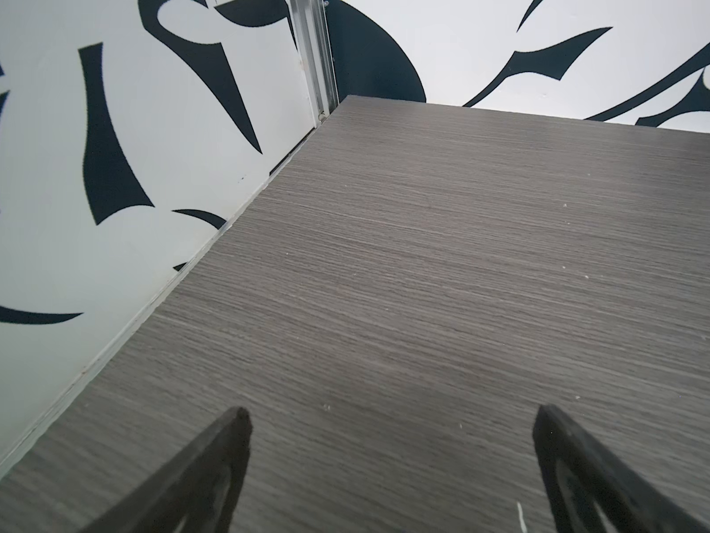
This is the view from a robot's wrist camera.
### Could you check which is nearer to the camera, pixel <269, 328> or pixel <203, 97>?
pixel <269, 328>

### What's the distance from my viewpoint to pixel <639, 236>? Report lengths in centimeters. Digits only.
20.8

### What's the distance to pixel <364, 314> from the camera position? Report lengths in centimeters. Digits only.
20.4

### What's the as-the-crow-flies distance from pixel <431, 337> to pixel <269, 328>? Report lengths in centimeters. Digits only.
10.7

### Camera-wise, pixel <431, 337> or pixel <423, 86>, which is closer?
pixel <431, 337>

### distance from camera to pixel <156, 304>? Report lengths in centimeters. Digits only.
23.6

